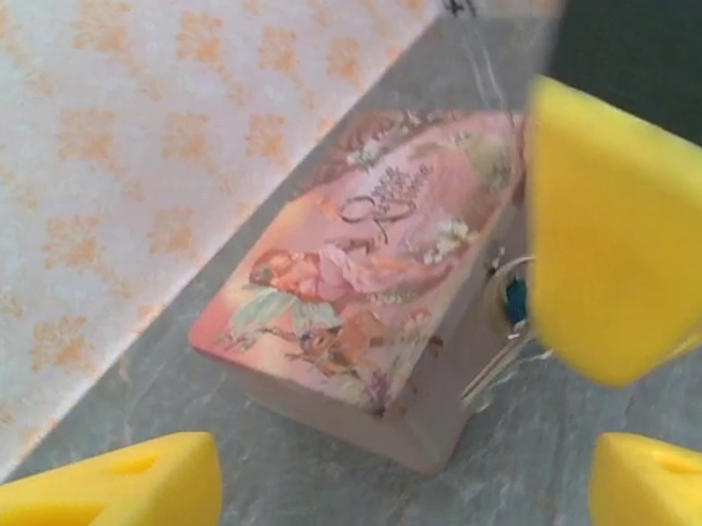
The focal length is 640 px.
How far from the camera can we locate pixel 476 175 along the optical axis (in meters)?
0.42

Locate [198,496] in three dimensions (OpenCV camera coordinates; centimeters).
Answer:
(-2.1, 3.1, 8.9)

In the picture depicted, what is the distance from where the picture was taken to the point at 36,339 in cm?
57.7

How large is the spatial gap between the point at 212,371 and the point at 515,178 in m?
0.29

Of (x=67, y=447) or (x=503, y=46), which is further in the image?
(x=503, y=46)

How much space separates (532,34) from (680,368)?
437mm

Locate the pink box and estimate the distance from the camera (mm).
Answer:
(355,280), 406 mm

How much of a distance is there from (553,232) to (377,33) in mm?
743

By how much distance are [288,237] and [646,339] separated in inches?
15.70

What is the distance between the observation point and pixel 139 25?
0.57 meters

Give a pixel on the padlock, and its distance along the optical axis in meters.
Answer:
[513,301], 0.409 meters

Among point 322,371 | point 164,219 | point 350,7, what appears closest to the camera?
point 322,371

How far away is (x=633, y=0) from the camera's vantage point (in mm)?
70

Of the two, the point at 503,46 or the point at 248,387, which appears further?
the point at 503,46

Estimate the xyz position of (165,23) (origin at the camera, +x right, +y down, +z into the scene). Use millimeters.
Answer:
(-171, -222, 589)

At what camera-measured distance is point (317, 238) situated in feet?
1.48

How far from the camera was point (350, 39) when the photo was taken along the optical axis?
0.74 m

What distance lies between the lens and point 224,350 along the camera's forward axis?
416 mm

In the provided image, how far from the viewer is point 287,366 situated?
0.38 meters
